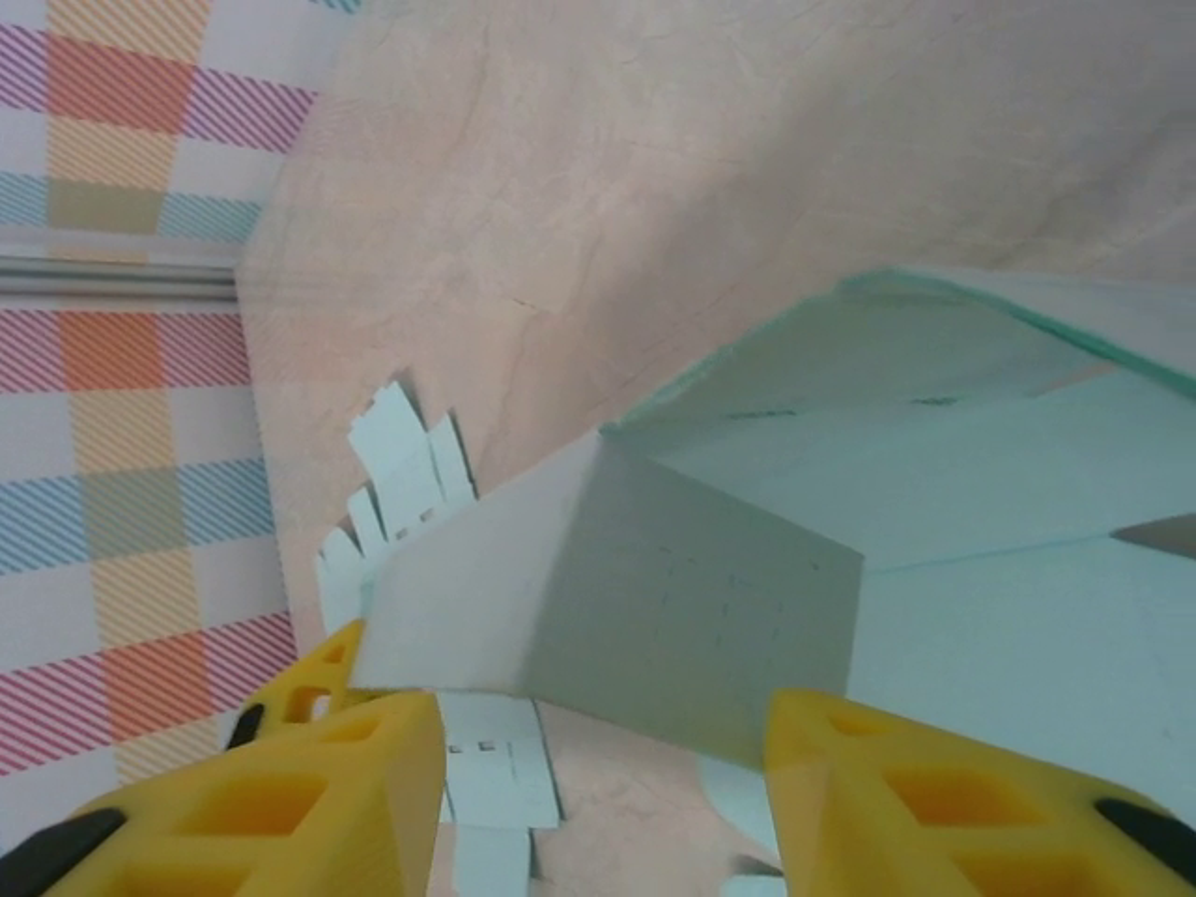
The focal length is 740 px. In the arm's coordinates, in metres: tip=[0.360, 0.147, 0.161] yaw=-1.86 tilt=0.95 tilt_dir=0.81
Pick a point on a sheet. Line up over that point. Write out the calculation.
Sheet: pixel (402, 469)
Going straight down, the gripper lands at: (1051, 556)
Error right in the image ≈ -0.391 m
Error up in the image ≈ -0.009 m, after correcting for the viewing angle (in raw pixels, the point is above the landing spot)
Image right, in the arm's axes = (cos(yaw), sin(yaw)) = (cos(-1.86), sin(-1.86)) = (-0.285, -0.958)
Image up, in the arm's axes = (-sin(yaw), cos(yaw)) = (0.958, -0.285)
Move = error right * image right + error up * image up = -0.391 * (-0.285, -0.958) + (-0.009) * (0.958, -0.285) = (0.103, 0.377) m
New position = tip + move = (0.360, 0.147) + (0.103, 0.377) = (0.463, 0.524) m
Distance to move = sqrt(0.103^2 + 0.377^2) = 0.391 m
Already lined up (within 0.02 m)? 0.391 >= 0.02, so no
